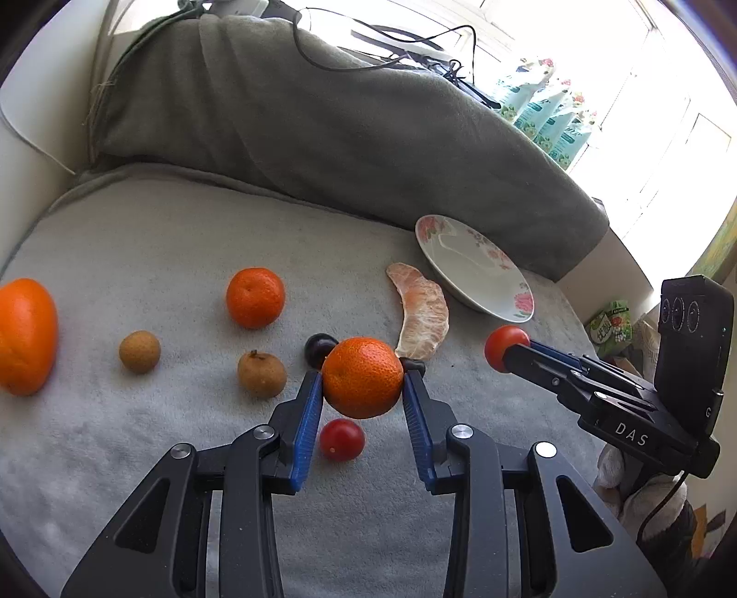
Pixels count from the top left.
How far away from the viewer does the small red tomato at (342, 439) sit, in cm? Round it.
14 centimeters
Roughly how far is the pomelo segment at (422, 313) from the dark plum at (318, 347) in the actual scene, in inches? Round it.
4 inches
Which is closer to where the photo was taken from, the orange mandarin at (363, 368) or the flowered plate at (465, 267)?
the orange mandarin
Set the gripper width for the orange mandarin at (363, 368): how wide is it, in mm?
34 millimeters
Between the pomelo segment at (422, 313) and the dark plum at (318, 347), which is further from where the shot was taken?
the pomelo segment
